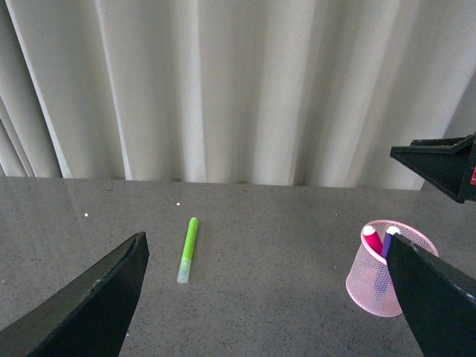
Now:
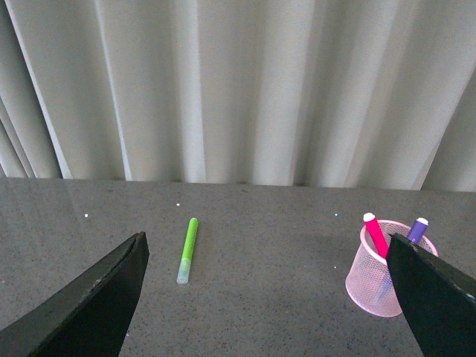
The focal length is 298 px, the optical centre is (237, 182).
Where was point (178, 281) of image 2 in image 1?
[179, 281]
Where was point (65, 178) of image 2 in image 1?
[64, 177]
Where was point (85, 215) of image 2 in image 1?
[85, 214]
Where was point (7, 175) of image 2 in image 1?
[7, 174]
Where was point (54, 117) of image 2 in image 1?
[54, 117]
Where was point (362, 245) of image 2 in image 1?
[363, 246]
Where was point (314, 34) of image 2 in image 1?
[315, 34]
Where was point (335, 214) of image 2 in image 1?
[336, 214]
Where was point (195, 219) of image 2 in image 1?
[195, 219]
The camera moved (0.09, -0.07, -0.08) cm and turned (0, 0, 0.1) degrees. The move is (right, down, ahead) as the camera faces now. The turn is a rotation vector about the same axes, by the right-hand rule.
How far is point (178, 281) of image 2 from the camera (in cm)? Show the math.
In image 1: (179, 281)
Lens distortion: small
With the camera's turn undone = (179, 281) rotated by (0, 0, -0.1) degrees = (179, 281)
Disparity in x = 179 - 178 = 1 px, too small to triangulate
Depth ~ 42.4 cm
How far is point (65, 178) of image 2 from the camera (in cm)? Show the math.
In image 1: (64, 177)
Lens distortion: small
With the camera's turn undone = (64, 177) rotated by (0, 0, -0.1) degrees = (64, 177)
Disparity in x = 64 - 65 = -1 px, too small to triangulate
Depth ~ 64.2 cm
